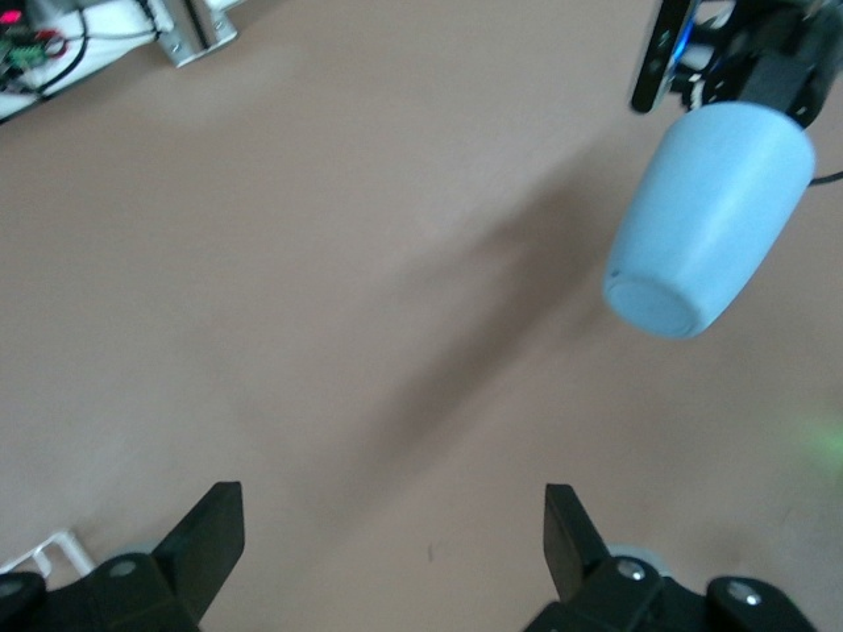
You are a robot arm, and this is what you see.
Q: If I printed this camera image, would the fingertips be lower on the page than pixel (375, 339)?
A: yes
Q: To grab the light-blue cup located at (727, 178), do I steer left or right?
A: right
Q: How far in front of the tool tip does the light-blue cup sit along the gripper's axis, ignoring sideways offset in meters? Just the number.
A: 0.053
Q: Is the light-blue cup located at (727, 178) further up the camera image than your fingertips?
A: yes
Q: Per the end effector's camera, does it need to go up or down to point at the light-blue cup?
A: up
